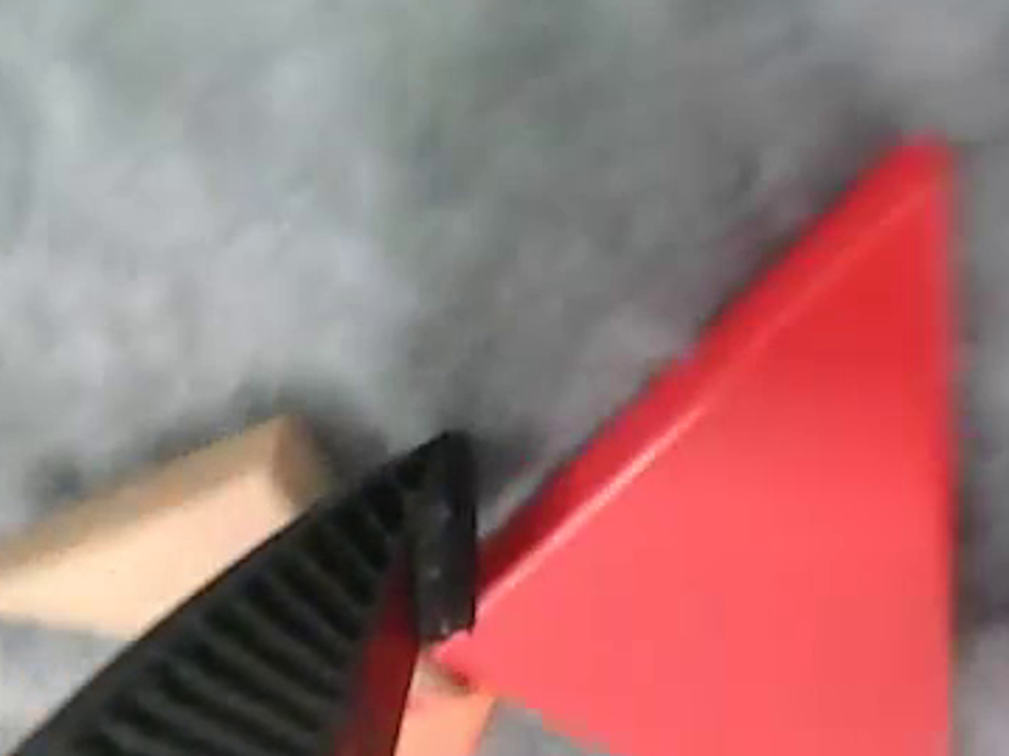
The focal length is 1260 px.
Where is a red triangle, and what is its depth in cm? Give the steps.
Position in the image: (715, 602)
Edges: (514, 527), (952, 532)
Apparent size = sqrt((952 - 514)**2 + (532 - 527)**2) = 438 px
True size ~ 3.8 cm
Distance = focal length * true size / apparent size = 1260 * 3.8 / 438 = 10.9 cm
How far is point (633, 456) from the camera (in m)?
0.104
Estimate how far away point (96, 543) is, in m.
0.117
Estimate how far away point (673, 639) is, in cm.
11.2
